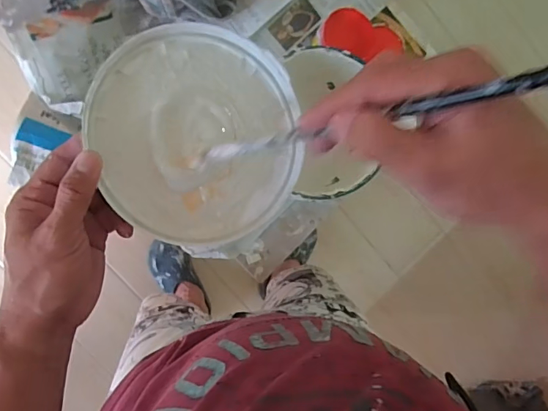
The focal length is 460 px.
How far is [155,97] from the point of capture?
35.5cm

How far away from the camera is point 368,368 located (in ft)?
0.965

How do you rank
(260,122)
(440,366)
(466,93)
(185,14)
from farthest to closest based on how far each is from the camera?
(440,366) > (185,14) > (260,122) > (466,93)

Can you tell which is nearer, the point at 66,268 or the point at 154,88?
the point at 66,268

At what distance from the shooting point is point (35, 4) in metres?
0.613

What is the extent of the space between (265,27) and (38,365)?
0.553 m

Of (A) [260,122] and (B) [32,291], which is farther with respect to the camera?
(A) [260,122]

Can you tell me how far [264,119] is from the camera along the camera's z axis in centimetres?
38.8

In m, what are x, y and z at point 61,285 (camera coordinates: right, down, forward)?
(-0.148, 0.055, 0.305)

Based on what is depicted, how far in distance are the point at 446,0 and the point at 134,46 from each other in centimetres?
124.3

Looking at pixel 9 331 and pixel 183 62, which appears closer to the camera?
pixel 9 331

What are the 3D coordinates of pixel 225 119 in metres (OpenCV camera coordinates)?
(-0.040, -0.069, 0.370)

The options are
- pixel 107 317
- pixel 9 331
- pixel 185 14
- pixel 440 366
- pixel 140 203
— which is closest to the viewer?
pixel 9 331

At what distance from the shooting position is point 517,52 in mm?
1420

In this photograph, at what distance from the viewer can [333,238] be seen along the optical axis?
138.5 centimetres

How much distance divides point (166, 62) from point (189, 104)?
0.124 ft

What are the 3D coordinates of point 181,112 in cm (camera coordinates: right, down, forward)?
(-7.3, -7.3, 35.6)

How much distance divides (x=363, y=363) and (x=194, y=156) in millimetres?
193

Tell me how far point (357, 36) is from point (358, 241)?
809mm

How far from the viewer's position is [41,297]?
29.8 cm

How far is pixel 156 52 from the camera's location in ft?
1.167

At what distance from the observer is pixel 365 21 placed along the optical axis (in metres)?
0.662

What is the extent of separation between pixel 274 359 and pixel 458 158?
167 millimetres
